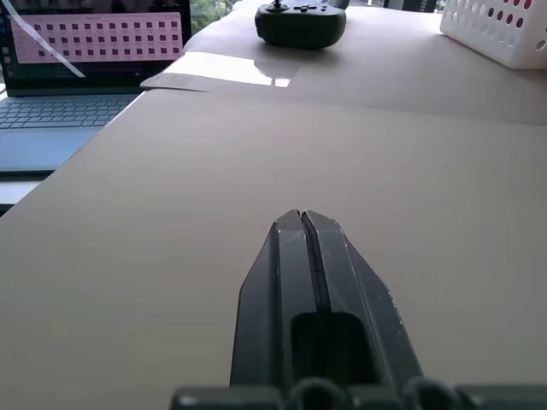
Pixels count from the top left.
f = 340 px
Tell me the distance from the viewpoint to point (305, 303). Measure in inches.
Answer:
2.5 inches.
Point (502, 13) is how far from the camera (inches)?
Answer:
13.0 inches.
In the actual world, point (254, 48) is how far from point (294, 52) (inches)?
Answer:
1.7 inches.
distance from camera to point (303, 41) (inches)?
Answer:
13.4 inches.
